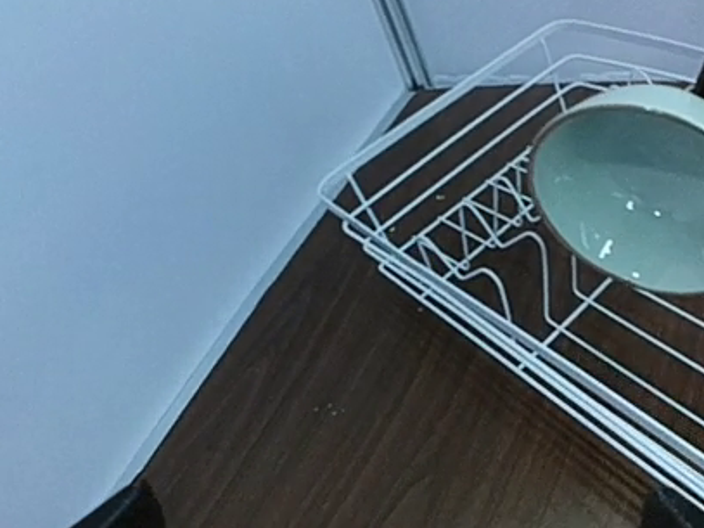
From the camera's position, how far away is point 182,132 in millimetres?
522

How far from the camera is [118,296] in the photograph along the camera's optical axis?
1.583 ft

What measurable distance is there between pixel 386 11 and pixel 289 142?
0.858ft

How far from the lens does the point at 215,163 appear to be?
55.6 centimetres

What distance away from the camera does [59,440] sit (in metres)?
0.440

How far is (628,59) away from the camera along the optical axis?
630mm

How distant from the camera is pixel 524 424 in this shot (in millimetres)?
368

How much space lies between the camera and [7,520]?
398 mm

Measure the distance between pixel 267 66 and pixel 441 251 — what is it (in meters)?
0.275

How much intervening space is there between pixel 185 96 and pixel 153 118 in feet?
0.142

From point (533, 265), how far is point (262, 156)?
304 mm

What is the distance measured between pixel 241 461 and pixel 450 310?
0.676 feet

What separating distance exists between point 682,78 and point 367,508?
0.556 metres

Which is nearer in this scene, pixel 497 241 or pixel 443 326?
pixel 443 326

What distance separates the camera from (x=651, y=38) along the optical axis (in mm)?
588

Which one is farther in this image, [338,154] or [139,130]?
[338,154]

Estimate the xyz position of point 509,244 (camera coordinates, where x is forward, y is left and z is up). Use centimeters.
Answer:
(49.0, -13.6, 1.6)

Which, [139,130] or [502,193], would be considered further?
[502,193]

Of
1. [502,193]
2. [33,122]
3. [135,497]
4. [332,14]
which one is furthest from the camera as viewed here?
[332,14]

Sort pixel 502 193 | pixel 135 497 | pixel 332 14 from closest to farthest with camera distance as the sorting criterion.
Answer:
pixel 135 497 → pixel 502 193 → pixel 332 14

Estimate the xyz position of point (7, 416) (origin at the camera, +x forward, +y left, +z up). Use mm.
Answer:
(402, 276, -124)

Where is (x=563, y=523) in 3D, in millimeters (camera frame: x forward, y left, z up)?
(310, -123, -157)

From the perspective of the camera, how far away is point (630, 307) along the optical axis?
39.5 cm
